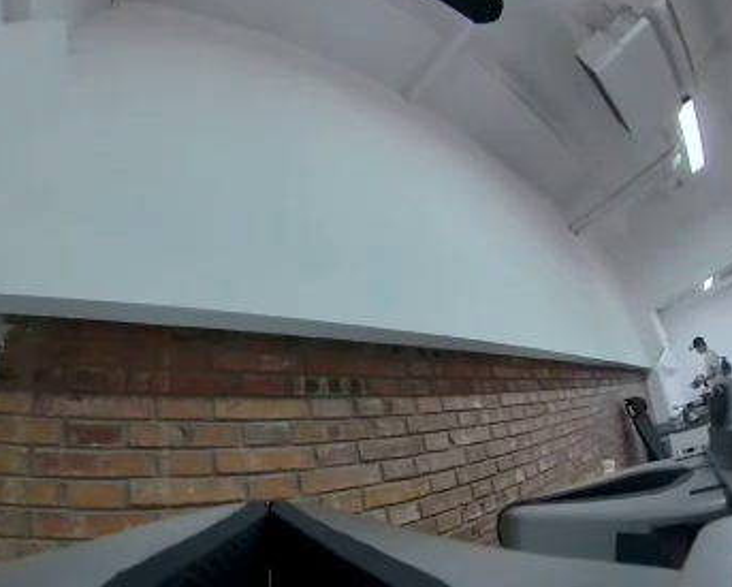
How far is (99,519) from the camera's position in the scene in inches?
13.56

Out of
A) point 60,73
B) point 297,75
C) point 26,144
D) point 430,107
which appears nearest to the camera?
point 26,144

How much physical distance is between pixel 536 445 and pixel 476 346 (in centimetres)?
60.7

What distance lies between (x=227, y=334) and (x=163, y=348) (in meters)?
0.158

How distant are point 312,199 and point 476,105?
191.6 centimetres

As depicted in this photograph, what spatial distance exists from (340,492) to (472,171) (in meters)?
1.830

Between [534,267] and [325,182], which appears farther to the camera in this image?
[534,267]

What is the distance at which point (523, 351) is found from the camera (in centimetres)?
129.5

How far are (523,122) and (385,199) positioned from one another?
1999mm

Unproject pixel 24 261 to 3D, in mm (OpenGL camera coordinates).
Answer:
(-575, 84, -360)

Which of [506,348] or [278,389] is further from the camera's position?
[506,348]

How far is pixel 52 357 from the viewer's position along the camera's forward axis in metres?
0.426

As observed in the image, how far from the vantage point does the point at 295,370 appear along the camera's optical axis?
0.764 meters

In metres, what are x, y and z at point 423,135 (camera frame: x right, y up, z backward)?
(0.333, 0.842, -1.741)

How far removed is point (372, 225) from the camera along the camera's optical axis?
98.8cm

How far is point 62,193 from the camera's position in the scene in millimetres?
458

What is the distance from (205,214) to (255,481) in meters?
0.594

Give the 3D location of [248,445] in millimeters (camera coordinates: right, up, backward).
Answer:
(-237, -322, -599)

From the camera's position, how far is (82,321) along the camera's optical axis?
1.635 feet

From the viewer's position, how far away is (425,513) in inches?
30.92

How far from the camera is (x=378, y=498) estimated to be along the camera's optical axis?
0.725 m

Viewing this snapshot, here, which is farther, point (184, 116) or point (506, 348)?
point (506, 348)

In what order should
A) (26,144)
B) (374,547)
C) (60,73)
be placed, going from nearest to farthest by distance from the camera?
(374,547), (26,144), (60,73)
